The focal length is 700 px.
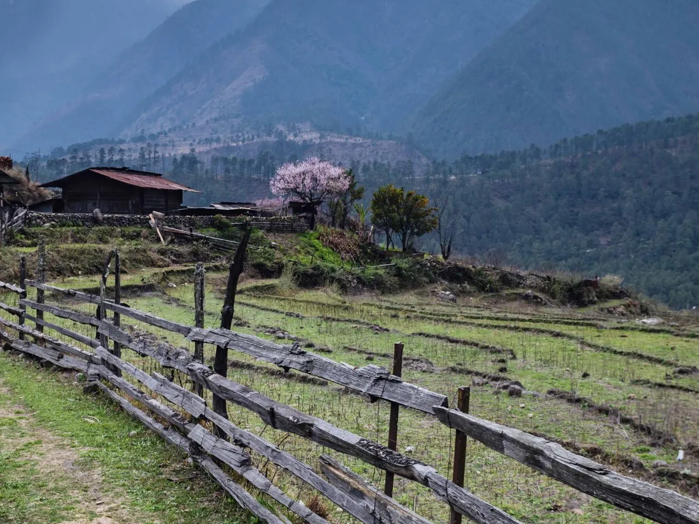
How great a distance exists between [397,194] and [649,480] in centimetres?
4662

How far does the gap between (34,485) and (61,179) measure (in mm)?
52641

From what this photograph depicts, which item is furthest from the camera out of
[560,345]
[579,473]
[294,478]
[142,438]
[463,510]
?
[560,345]

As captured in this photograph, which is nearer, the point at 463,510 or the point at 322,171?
the point at 463,510

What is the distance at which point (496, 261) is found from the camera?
187ft

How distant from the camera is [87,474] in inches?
307

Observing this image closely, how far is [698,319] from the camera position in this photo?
40.2m

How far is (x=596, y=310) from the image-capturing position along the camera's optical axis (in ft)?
125

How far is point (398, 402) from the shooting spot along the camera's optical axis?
16.6ft

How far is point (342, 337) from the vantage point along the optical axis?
21.6 meters

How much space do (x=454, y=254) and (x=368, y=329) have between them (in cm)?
4951

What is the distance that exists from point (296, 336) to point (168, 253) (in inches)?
800

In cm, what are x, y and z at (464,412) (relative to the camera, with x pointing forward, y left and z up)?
(474, -78, -102)

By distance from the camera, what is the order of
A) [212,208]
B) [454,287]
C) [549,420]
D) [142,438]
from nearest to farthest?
1. [142,438]
2. [549,420]
3. [454,287]
4. [212,208]

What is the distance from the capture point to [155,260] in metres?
37.1

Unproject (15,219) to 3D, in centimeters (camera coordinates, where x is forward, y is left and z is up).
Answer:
(4169, 1956, 246)

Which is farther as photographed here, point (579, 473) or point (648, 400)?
point (648, 400)

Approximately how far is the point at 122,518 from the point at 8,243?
31683 millimetres

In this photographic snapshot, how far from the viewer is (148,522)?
666 centimetres

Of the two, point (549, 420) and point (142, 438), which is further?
point (549, 420)

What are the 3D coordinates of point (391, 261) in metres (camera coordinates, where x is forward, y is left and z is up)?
(46.75, -2.82, -0.02)

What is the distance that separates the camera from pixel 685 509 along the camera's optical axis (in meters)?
3.09

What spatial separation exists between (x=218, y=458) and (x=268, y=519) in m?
1.25
